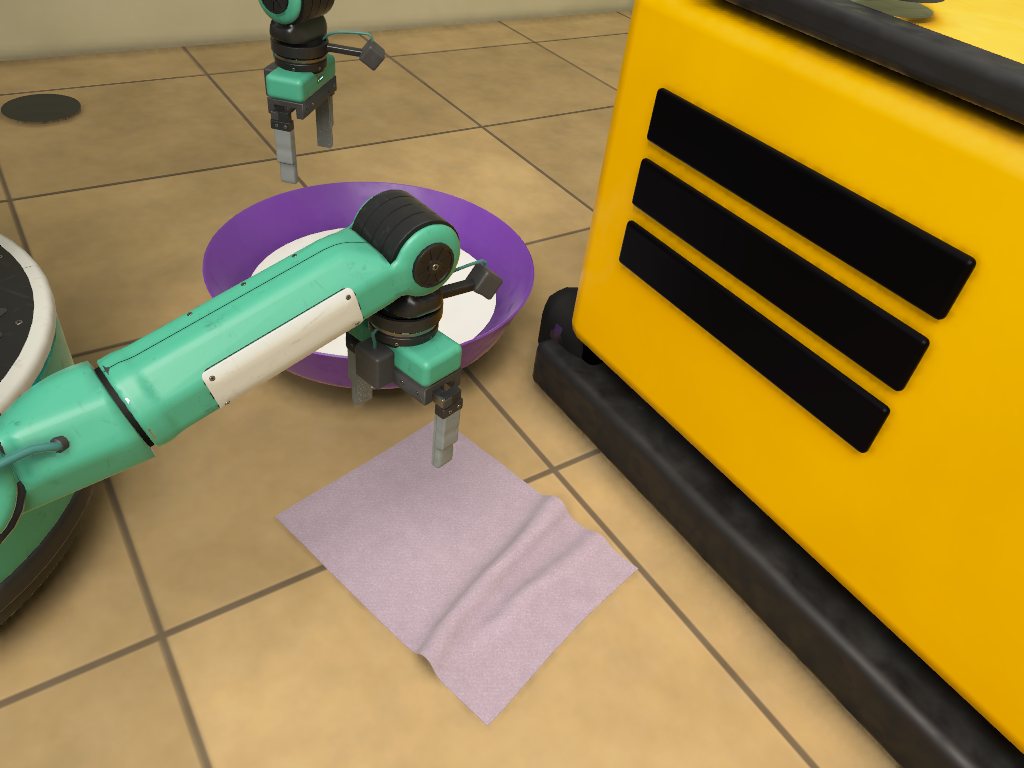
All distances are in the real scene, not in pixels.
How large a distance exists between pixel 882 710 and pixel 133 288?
1227 millimetres

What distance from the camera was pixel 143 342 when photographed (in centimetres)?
55.1

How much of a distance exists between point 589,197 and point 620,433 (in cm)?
82.1

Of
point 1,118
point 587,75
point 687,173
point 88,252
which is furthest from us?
point 587,75

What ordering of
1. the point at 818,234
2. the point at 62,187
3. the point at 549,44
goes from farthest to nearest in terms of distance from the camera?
the point at 549,44
the point at 62,187
the point at 818,234

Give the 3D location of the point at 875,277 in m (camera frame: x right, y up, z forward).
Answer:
(0.319, 0.093, 0.678)

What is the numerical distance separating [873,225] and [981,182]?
0.091 meters

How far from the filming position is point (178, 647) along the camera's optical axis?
32.32 inches

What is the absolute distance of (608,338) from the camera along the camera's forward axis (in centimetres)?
104.6

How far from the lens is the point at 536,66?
7.619 feet

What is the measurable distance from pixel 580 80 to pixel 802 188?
5.623 ft

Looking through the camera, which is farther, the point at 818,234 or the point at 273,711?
the point at 273,711

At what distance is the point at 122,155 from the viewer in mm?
1627

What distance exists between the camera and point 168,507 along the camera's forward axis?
3.139 ft

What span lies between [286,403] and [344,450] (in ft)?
0.422

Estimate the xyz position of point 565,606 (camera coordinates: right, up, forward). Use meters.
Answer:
(0.063, -0.262, 0.909)

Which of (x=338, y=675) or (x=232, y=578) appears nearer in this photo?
(x=338, y=675)

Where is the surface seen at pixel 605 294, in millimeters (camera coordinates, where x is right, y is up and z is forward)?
(124, 119, 1023)

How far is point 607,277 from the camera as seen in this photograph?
3.311ft

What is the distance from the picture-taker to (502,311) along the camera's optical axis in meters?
1.264

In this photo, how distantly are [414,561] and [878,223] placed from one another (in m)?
0.620

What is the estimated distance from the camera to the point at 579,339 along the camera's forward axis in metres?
1.128

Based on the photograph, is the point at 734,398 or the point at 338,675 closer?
the point at 338,675
